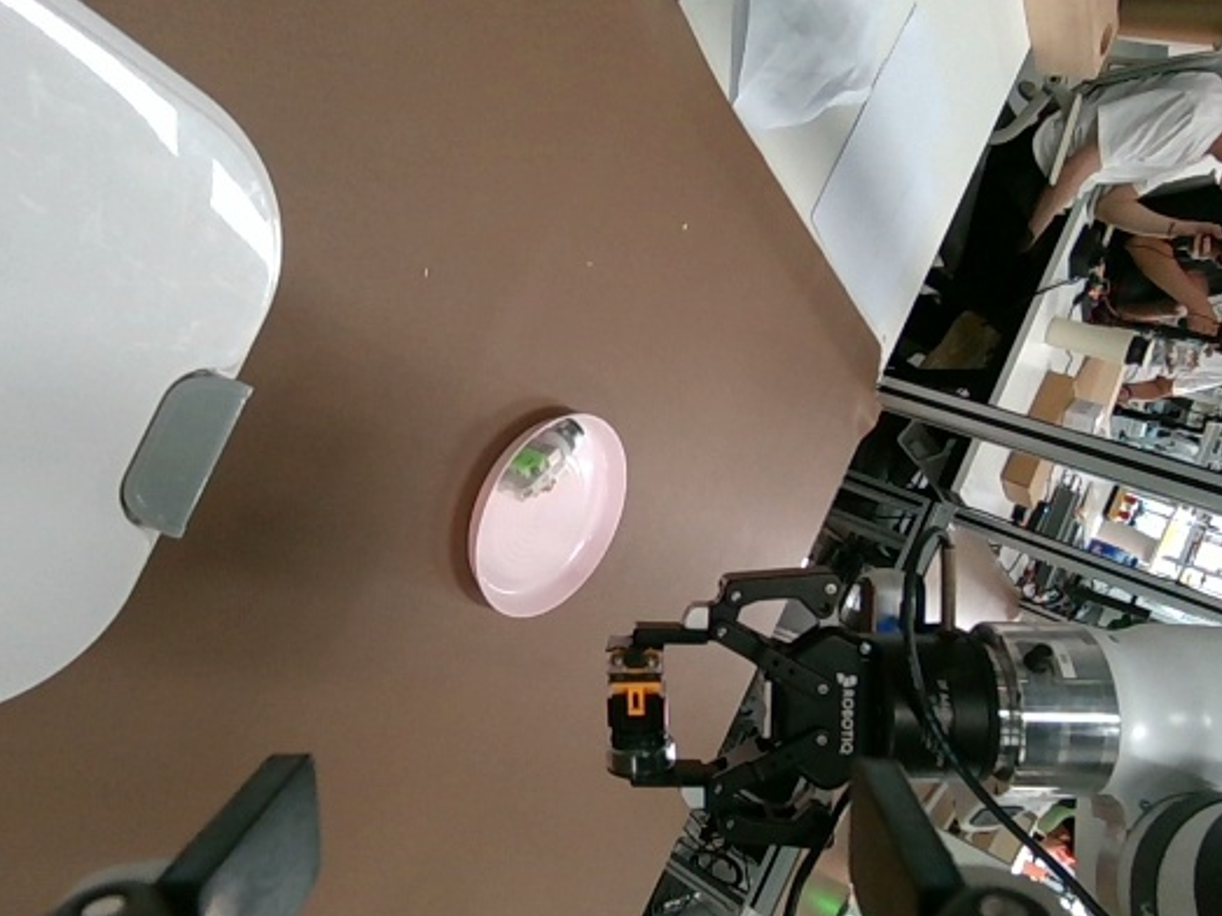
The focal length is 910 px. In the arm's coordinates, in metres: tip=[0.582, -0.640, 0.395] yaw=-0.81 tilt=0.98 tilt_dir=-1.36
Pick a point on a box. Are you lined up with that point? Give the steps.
Box: pixel (29, 361)
Going straight down, the gripper lands at: (24, 431)
Gap right in the picture ≈ 0.009 m
Gap up in the picture ≈ 0.021 m
Picture right, in the arm's axes = (cos(yaw), sin(yaw)) = (cos(-0.81), sin(-0.81)) = (0.689, -0.724)
Picture up, in the arm's axes = (-sin(yaw), cos(yaw)) = (0.724, 0.689)
Move = gap right · picture right + gap up · picture up = 0.009 · (0.689, -0.724) + 0.021 · (0.724, 0.689) = (0.021, 0.008) m
Goal = tip + move = (0.582, -0.640) + (0.021, 0.008) = (0.603, -0.632) m
Distance to move = √(0.021² + 0.008²) = 0.022 m
Lined up (within 0.02 m)? 0.022 ≥ 0.02, so no
